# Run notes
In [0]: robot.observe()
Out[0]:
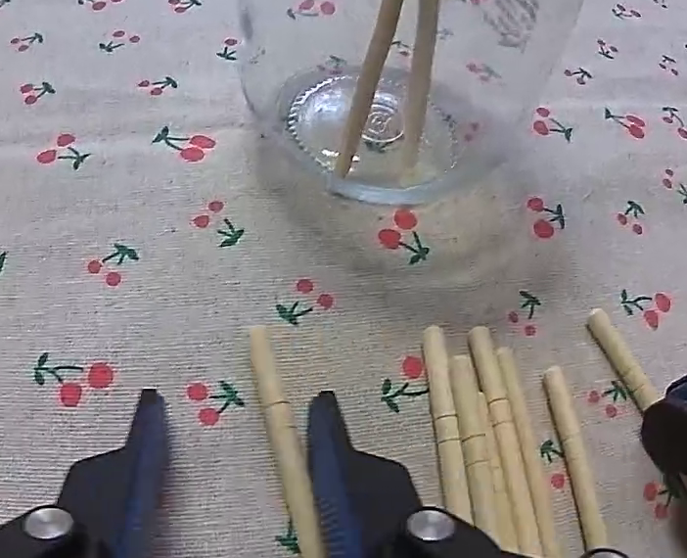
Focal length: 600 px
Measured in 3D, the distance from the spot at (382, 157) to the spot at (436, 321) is 44 mm.
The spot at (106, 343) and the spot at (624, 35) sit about 250 mm from each other.
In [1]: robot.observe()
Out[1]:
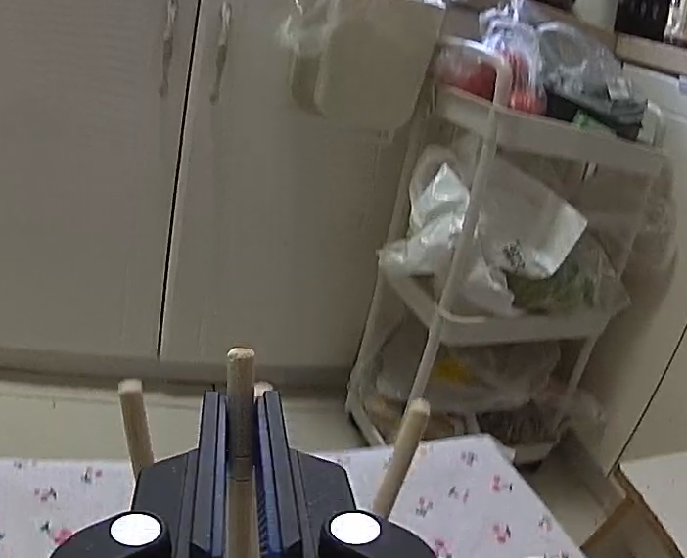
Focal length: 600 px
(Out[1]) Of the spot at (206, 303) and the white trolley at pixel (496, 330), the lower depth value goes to the white trolley at pixel (496, 330).
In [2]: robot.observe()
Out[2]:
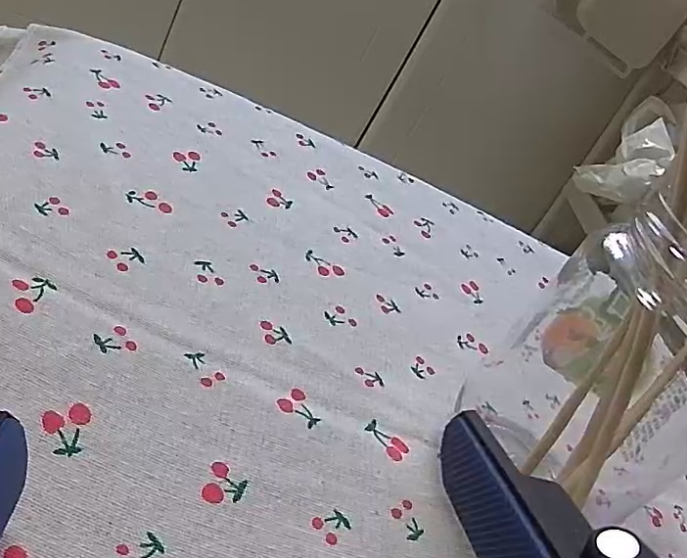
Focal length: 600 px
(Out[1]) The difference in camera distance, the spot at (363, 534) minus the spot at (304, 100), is -761 mm.
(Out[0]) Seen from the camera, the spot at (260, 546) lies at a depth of 116 mm.
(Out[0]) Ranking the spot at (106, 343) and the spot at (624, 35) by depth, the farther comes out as the spot at (624, 35).
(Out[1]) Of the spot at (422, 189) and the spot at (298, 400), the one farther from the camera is the spot at (298, 400).
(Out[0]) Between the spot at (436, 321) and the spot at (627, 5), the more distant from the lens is the spot at (627, 5).
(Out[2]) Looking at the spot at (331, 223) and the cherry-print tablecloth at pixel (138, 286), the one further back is the spot at (331, 223).
